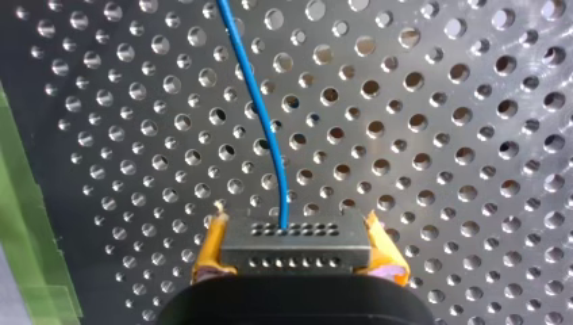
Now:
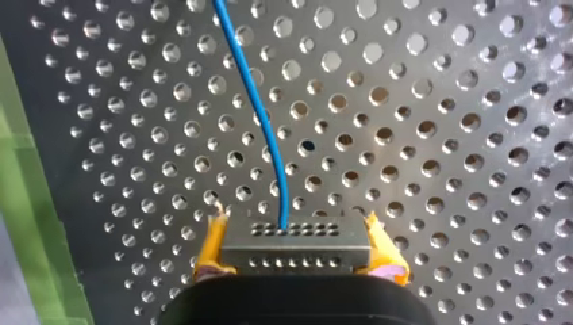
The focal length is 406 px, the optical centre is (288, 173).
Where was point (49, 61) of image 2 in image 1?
[35, 53]
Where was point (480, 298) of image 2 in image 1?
[469, 289]
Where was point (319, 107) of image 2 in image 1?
[311, 100]
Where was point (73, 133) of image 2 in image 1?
[61, 126]
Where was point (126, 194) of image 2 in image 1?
[116, 187]
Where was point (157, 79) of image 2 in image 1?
[146, 71]
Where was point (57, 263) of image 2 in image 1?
[47, 257]
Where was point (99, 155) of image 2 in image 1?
[88, 148]
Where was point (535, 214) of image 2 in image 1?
[525, 206]
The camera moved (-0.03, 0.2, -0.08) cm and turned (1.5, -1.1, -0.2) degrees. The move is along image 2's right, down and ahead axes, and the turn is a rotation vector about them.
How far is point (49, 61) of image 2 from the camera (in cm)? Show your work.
Match in image 1: (35, 53)
Lens distortion: small
With the camera's turn undone = (35, 53) rotated by (-1.5, 1.1, 0.2) degrees = (48, 65)
Parallax in y = 65 - 61 = 4 px, too small to triangulate
Depth by eye ≈ 22.6 cm
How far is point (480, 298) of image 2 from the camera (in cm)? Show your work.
Match in image 1: (469, 289)
Lens distortion: small
With the camera's turn undone = (469, 289) rotated by (-1.5, 1.1, 0.2) degrees = (479, 302)
Parallax in y = 302 - 298 = 4 px, too small to triangulate
Depth by eye ≈ 22.6 cm
